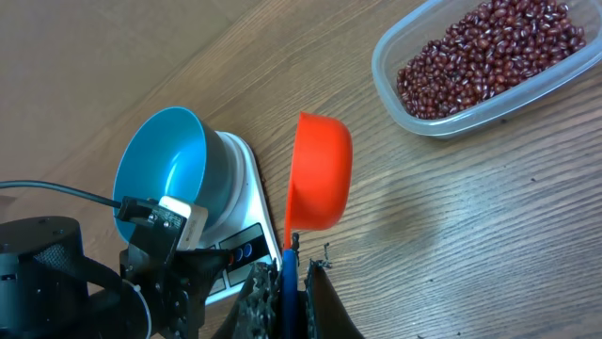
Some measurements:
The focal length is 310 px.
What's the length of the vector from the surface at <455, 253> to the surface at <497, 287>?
approx. 3.8 cm

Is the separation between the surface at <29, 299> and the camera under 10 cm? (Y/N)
N

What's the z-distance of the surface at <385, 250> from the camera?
approx. 29.7 cm

